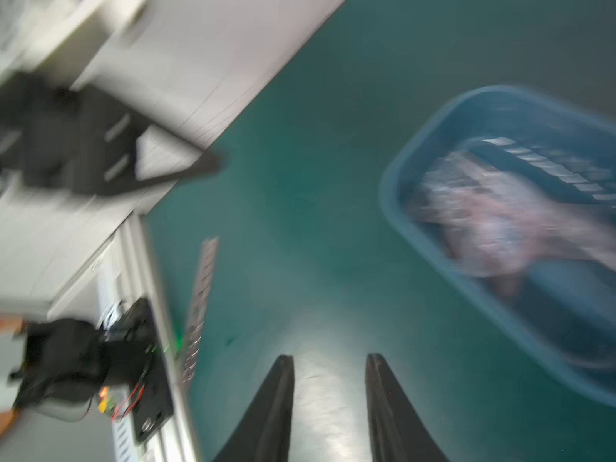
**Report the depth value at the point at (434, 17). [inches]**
15.8 in

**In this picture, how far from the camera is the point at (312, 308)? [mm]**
331 mm

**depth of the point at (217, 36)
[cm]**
45.1 cm

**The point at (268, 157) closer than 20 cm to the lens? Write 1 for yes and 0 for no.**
0

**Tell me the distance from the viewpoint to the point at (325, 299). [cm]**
32.7 cm

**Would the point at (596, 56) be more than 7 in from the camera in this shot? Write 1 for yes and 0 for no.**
1

